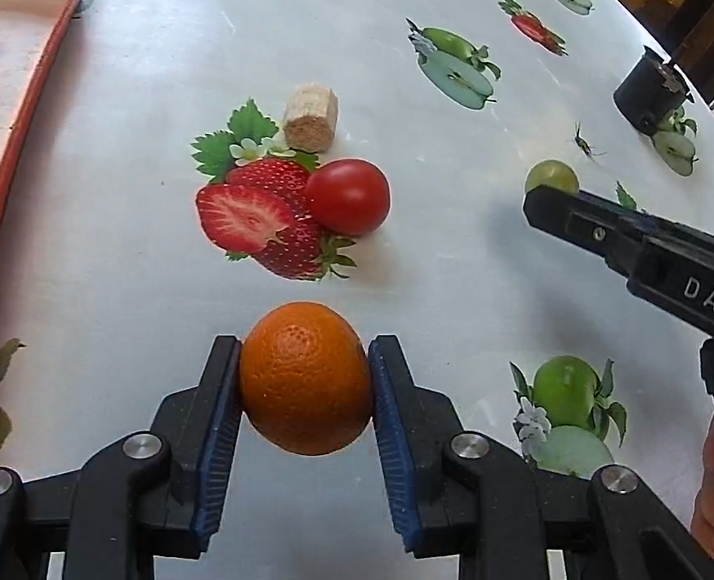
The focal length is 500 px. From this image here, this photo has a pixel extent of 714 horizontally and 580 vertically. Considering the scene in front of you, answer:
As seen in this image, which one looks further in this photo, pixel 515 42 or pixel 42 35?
pixel 515 42

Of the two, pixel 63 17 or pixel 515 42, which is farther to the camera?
pixel 515 42

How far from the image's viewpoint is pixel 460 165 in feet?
0.876

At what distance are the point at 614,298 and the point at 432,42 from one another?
21.2 cm

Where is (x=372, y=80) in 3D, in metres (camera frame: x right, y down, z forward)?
(0.011, -0.120, 0.274)

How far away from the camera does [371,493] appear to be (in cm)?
16.7

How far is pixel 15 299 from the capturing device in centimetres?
14.5

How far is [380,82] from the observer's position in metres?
0.276

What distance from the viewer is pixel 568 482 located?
0.264ft

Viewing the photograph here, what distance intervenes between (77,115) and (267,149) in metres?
0.089

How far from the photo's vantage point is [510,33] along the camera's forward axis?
0.392m

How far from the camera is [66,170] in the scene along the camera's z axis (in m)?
0.174

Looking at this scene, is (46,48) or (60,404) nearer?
(60,404)

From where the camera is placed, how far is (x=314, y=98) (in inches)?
8.43

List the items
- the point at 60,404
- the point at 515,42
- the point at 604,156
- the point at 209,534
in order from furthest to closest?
1. the point at 515,42
2. the point at 604,156
3. the point at 60,404
4. the point at 209,534

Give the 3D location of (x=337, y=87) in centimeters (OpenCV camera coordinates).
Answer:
(-0.9, -11.0, 25.9)

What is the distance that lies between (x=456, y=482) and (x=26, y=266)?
0.156m

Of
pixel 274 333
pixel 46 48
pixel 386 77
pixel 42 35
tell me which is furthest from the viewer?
pixel 386 77

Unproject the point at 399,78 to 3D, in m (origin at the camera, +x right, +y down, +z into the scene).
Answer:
(0.028, -0.127, 0.286)

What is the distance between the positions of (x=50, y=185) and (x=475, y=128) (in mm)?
237

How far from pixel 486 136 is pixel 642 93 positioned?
222 mm

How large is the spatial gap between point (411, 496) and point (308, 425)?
0.111 ft

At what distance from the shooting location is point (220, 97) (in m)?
0.223
